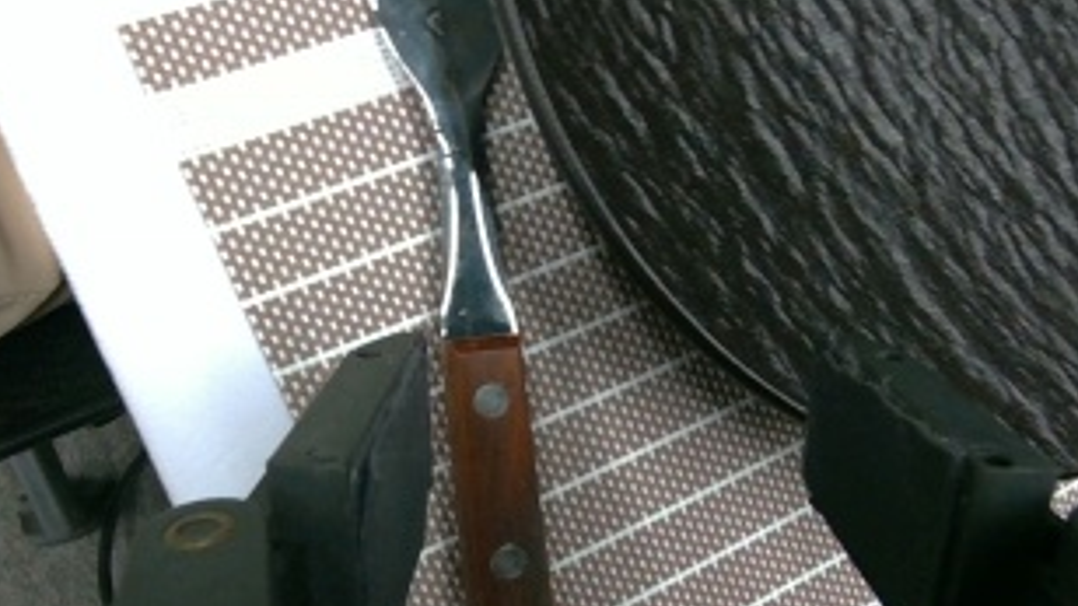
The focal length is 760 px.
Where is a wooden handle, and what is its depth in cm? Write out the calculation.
Position in the image: (498, 499)
Edge pixels: (464, 555), (544, 546)
Apparent size = sqrt((544 - 464)^2 + (555 - 546)^2) = 81 px
True size ≈ 1.3 cm
Depth = focal length * true size / apparent size = 760 * 1.3 / 81 = 12.2 cm
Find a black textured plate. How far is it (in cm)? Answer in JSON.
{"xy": [925, 138], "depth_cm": 14.4}
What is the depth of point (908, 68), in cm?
14.3
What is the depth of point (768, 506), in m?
0.150
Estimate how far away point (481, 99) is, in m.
0.131
